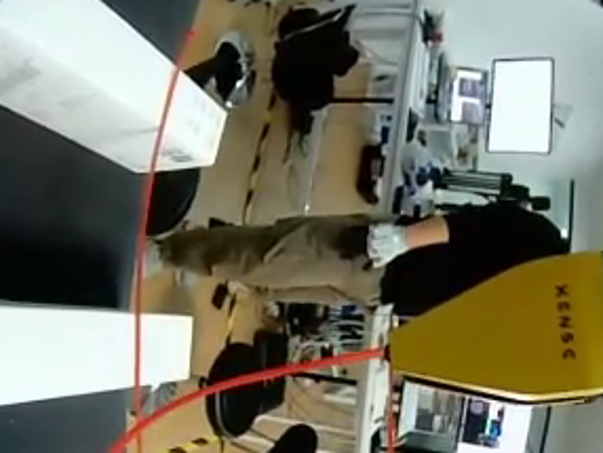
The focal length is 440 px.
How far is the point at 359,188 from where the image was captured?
12.771 ft

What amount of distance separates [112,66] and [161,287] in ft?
4.784

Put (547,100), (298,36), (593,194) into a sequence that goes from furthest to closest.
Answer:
(593,194) → (547,100) → (298,36)

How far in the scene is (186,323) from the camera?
41.3 cm

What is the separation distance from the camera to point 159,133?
0.367m

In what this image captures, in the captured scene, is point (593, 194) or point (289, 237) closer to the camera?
point (289, 237)

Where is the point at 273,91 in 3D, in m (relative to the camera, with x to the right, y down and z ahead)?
(-0.179, -0.754, 2.399)

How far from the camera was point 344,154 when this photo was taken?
3.468 meters

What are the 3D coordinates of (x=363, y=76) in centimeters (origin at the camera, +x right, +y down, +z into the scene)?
(46.0, -127.8, 359.0)

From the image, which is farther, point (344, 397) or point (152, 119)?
point (344, 397)

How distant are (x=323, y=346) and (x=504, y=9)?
2755 millimetres

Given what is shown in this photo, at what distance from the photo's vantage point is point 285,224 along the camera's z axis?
4.515 feet

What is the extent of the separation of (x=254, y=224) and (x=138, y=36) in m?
2.013

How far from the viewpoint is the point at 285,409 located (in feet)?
8.892

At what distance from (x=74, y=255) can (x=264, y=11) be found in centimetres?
211.5

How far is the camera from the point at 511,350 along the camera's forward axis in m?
0.074

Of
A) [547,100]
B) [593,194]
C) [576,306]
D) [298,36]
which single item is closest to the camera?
[576,306]

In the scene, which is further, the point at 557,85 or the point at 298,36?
the point at 557,85

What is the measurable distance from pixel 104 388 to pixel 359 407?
1.541 meters

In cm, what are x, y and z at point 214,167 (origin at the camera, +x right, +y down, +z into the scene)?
(-39.5, -27.6, 197.5)

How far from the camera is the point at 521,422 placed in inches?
69.97

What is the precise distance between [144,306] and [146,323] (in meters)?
1.320

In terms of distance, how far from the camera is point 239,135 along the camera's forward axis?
213.8 centimetres
